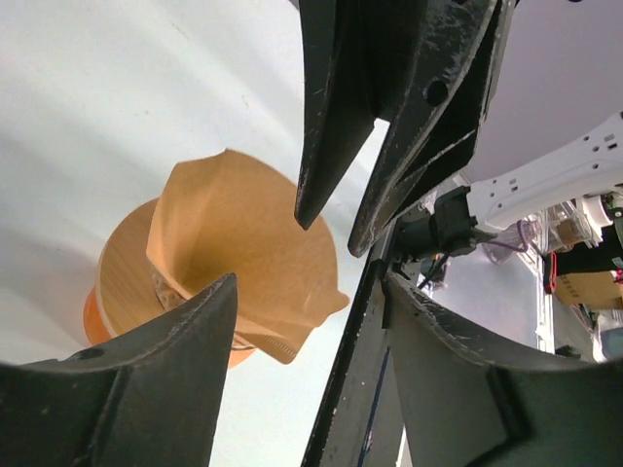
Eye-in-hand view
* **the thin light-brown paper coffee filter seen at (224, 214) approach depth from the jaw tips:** 3 inches.
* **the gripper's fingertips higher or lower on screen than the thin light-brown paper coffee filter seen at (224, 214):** Lower.
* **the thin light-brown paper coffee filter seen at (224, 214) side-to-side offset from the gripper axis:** 2 inches left.
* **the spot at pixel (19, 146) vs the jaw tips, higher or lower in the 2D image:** Higher.
